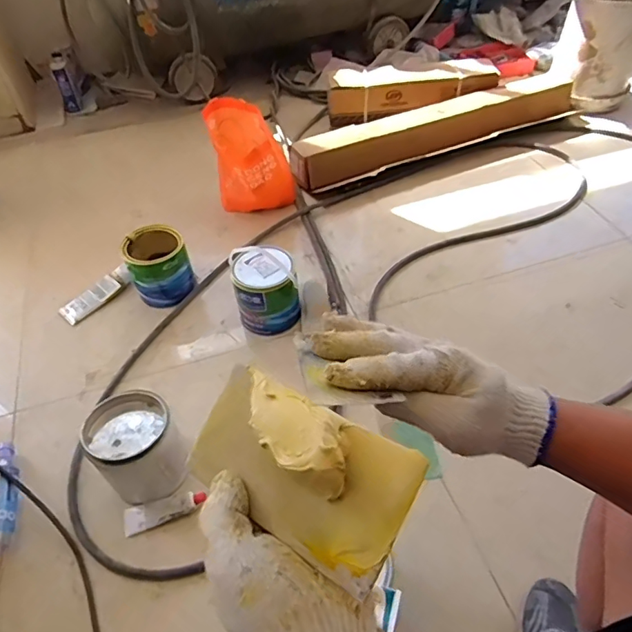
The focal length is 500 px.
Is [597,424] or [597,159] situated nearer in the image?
[597,424]

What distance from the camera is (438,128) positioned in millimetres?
1756

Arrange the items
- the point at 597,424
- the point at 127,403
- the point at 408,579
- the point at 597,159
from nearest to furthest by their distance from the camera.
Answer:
the point at 597,424
the point at 408,579
the point at 127,403
the point at 597,159

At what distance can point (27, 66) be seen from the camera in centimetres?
226.6

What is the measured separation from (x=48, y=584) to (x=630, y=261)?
1527mm

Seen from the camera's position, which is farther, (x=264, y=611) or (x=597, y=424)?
(x=597, y=424)

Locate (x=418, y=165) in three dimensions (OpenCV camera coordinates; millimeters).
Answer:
(334, -490, 1639)

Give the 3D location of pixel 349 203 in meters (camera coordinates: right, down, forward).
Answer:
(0.108, -0.361, 1.620)

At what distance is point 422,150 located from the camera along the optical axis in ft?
5.80

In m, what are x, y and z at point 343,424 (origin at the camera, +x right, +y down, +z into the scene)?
(0.017, 0.069, 0.317)

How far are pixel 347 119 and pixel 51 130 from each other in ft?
4.00

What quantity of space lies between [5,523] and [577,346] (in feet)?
4.05

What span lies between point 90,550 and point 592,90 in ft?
7.05

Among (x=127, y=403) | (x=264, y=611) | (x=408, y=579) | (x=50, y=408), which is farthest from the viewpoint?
(x=50, y=408)

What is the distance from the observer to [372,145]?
5.531 ft

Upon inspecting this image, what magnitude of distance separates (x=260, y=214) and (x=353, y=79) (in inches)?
26.90

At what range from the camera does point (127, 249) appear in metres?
1.27

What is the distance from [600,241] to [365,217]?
2.325 feet

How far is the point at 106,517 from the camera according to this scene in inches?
36.61

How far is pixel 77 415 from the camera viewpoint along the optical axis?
1.10m

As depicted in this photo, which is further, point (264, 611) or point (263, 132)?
point (263, 132)

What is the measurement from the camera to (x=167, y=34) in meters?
1.84

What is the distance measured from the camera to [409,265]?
4.370ft
